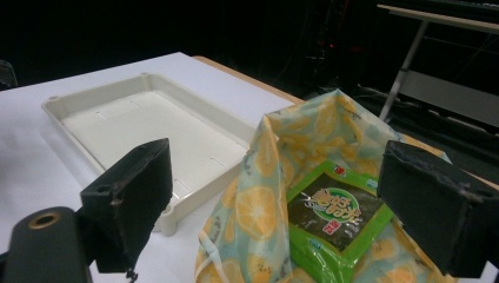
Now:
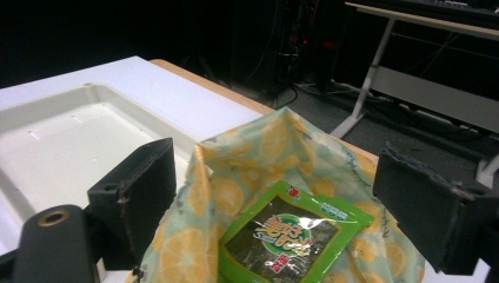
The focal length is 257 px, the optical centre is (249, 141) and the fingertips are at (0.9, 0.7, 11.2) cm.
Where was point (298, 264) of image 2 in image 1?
[348, 228]
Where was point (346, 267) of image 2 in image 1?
[392, 235]
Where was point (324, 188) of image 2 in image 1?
[367, 168]
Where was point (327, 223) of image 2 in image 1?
[374, 196]
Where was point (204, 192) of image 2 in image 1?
[273, 154]
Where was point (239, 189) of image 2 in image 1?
[290, 164]
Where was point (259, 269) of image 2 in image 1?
[313, 230]
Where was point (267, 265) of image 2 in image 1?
[320, 228]
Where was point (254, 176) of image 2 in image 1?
[302, 155]
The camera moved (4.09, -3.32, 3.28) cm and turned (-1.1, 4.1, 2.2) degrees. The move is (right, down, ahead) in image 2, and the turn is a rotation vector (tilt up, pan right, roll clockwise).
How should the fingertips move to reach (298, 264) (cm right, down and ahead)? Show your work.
In image 1: (348, 228)
Lens distortion: small
Without the rotation = (348, 228) rotated by (1.1, -4.1, -2.2) degrees = (330, 217)
Parallax in y = 217 − 264 = -47 px
Pixels from centre = 217 − 141 = 76 px
Depth = (focal length × move down − pixels from centre × move ahead) / parallax = (257 × (-3.32) − 76 × 3.28) / (-47) = (-853.24 − 249.28) / (-47) = -1102.52 / (-47) = 23.5 cm
Right of the camera = (x − centre x) × depth / focal length = (298 − 249) × 23.5 / 257 = 4.5 cm
Down from the camera = (y − centre y) × depth / focal length = (264 − 141) × 23.5 / 257 = 11.2 cm
From the fingertips = (right, down, depth) − fingertips = (4.5, 11.2, 23.5) − (0.9, 0.7, 11.2) = (3.6, 10.5, 12.3) cm
Between the fingers? no
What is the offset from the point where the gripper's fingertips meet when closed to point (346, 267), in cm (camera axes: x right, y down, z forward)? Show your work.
In image 1: (392, 235)
Lens distortion: small
Without the rotation = (392, 235) rotated by (1.1, -4.1, -2.2) degrees = (371, 221)
Parallax in y = 221 − 267 = -46 px
Pixels from centre = 221 − 141 = 80 px
Depth = (focal length × move down − pixels from centre × move ahead) / parallax = (257 × (-3.32) − 80 × 3.28) / (-46) = (-853.24 − 262.4) / (-46) = -1115.64 / (-46) = 24.3 cm
Right of the camera ≈ 9.3 cm
Down from the camera ≈ 12.0 cm
From the fingertips = (right, down, depth) − fingertips = (9.3, 12.0, 24.3) − (0.9, 0.7, 11.2) = (8.4, 11.3, 13.1) cm
Between the fingers? no
